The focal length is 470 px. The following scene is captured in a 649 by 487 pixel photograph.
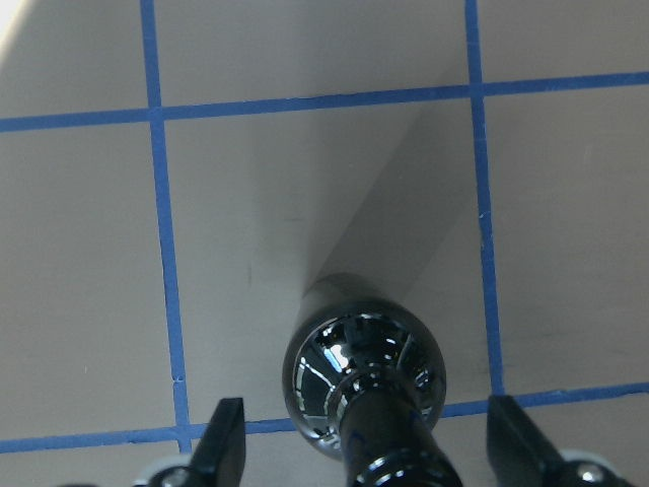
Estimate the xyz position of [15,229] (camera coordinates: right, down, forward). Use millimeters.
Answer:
(-232, -10, 346)

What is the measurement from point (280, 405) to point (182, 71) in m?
0.26

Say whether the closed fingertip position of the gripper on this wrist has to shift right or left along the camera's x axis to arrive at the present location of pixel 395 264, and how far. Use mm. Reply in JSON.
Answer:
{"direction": "right", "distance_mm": 39}

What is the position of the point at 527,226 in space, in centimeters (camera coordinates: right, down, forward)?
(15.2, -1.2, 35.9)

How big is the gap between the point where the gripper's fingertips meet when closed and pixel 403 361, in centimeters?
4.5

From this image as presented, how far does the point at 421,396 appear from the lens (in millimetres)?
202

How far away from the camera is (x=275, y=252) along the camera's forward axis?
13.90 inches

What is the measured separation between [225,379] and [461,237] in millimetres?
209

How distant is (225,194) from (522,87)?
0.24 metres

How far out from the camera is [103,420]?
0.35m

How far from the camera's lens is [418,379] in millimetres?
202

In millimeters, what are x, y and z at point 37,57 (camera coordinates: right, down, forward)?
(-214, -136, 343)

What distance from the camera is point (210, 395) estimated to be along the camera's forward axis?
0.35 meters

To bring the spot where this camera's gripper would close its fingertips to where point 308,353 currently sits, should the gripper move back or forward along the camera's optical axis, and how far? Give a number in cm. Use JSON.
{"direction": "forward", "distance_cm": 4.3}

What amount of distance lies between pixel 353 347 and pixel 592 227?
25.7 centimetres

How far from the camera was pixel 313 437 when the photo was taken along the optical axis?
8.21 inches

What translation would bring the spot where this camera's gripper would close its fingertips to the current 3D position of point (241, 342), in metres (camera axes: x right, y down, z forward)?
(-0.078, 0.017, 0.194)

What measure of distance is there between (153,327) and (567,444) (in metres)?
0.33

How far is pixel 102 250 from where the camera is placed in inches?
13.72

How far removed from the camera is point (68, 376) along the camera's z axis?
35.0 centimetres

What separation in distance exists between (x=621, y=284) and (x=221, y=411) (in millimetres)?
342

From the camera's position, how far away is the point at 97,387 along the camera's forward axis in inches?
13.83
